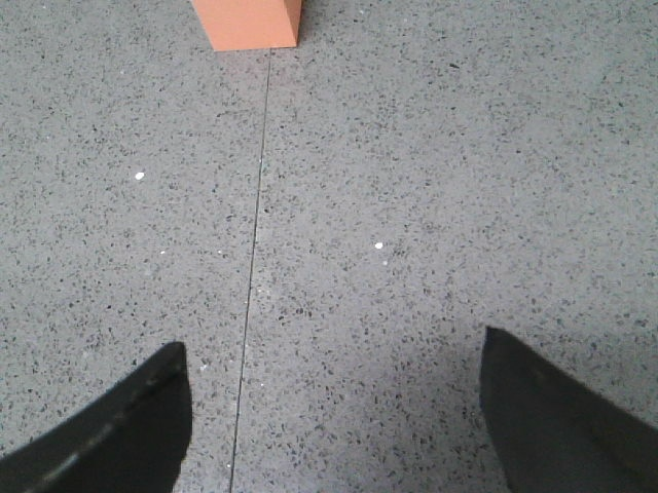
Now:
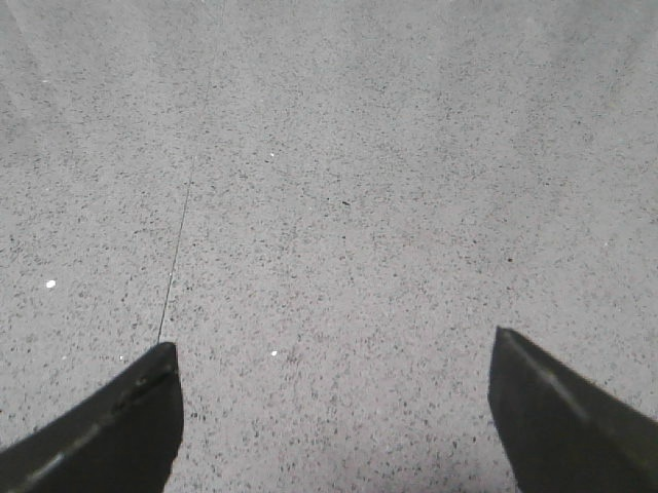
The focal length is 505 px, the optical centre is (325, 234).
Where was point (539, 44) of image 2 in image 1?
out of view
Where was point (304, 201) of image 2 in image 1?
[403, 67]
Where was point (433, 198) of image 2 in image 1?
[565, 52]
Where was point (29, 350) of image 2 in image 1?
[128, 245]
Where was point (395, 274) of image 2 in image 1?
[518, 150]
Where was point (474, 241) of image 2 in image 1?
[620, 104]
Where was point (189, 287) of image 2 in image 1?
[281, 174]
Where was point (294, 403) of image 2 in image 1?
[405, 299]
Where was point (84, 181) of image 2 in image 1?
[158, 60]
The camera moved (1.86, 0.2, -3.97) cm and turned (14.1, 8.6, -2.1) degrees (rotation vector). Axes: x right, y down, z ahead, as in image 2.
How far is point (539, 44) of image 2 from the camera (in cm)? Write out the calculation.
In image 1: out of view, so can't triangulate
Estimated depth ≈ 53.4 cm
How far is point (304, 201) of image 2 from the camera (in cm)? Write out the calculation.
In image 1: (403, 67)
Lens distortion: small
Corrected for the turn = (403, 67) rotated by (-14.1, -8.6, 2.1) degrees = (328, 200)
Disparity in x = 328 - 304 = 24 px
Pixels from centre = 328 - 325 = 3 px
Depth = (focal length · move right - pixels from centre · move ahead) / disparity = (505 · 1.86 - 3 · (-3.97)) / 24 = (939.3 - (-11.91)) / 24 = 951.21 / 24 = 39.6 cm
